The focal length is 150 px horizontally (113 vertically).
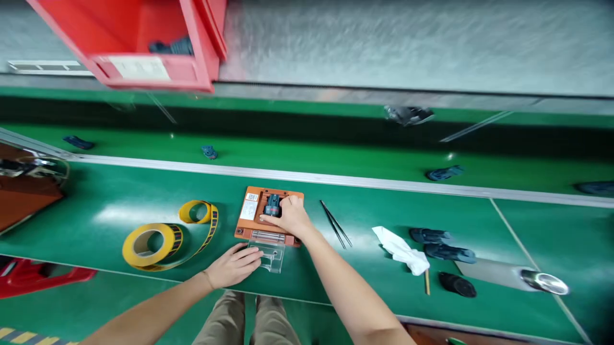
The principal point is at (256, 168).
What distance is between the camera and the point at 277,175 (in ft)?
1.724

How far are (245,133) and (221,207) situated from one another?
87.1cm

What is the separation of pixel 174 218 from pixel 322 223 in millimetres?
464

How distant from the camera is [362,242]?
0.438 m

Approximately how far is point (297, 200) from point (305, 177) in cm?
14.1

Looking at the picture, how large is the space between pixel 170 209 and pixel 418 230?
2.438ft

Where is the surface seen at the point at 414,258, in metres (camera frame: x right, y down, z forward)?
(0.411, 0.310, 0.394)

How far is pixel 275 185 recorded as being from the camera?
50.5 centimetres

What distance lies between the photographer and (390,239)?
0.425 meters

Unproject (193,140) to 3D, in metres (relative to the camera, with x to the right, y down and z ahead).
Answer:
(-0.492, -0.303, 1.189)

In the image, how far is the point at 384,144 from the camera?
1128 mm

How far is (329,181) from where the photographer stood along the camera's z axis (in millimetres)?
491

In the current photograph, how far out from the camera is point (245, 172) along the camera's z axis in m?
0.528

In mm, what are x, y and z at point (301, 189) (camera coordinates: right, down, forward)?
(147, 89, 498)

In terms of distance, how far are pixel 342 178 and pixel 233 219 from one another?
392mm

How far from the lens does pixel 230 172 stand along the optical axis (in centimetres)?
52.4

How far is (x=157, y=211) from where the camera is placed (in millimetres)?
501

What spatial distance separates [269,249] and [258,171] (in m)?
0.307
